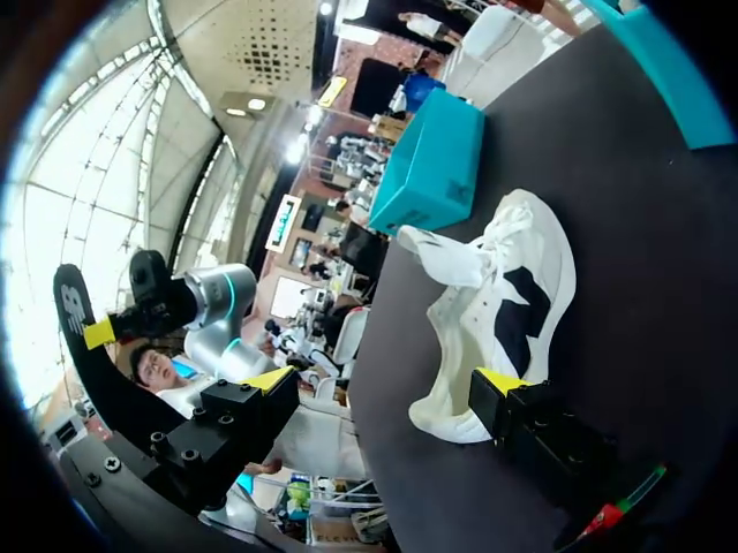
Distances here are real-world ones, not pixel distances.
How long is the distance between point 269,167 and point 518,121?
24.020 ft

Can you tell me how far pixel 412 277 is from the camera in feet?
2.125

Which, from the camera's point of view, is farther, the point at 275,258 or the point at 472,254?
the point at 275,258

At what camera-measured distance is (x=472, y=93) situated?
2.303m

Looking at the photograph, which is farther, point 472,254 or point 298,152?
point 298,152

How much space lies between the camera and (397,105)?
101.49 inches

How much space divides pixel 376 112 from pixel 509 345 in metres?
6.675

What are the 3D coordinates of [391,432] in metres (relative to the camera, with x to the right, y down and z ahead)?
(0.014, 0.336, 0.473)

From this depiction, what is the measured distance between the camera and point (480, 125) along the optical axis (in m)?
0.442

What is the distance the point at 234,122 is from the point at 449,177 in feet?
23.970

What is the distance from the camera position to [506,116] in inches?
14.28

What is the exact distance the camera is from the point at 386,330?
72.3cm

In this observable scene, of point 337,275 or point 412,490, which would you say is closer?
point 412,490

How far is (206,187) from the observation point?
4.835 m

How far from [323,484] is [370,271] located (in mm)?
1973

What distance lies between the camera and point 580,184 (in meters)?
0.197

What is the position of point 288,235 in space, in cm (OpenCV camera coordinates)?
(-285.3, -142.1, 672.0)
